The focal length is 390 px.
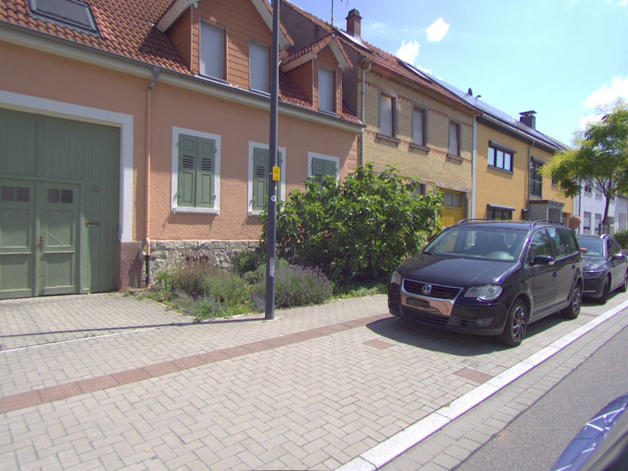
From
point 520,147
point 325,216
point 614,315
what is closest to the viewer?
point 614,315

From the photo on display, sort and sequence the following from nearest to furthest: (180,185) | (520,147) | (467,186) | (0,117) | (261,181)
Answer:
(0,117) → (180,185) → (261,181) → (467,186) → (520,147)

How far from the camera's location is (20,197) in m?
6.93

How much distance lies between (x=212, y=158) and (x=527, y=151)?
20307mm

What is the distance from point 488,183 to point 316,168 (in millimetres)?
11785

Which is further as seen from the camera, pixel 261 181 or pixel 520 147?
pixel 520 147

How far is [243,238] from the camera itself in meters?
10.0

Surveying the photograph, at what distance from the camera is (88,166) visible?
7691 millimetres

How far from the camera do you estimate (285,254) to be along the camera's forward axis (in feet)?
34.7

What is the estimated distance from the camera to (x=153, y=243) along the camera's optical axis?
842cm

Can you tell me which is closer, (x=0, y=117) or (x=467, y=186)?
(x=0, y=117)

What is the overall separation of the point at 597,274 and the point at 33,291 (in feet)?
37.3

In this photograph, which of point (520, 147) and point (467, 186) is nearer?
point (467, 186)

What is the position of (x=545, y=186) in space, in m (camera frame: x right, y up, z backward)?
(14.32, 2.93, -25.37)

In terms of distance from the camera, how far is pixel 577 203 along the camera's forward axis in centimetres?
2977

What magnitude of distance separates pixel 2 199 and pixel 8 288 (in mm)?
1599

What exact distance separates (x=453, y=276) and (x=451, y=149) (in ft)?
44.8

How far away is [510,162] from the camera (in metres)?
22.2

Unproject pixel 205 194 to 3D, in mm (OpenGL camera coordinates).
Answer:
(-2640, 951, -9312)

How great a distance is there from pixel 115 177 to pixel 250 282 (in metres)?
3.61

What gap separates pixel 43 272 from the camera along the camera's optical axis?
7202 millimetres

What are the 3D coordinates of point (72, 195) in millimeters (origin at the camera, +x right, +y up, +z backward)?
(-4876, 774, -7521)

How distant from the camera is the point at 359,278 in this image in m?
9.53
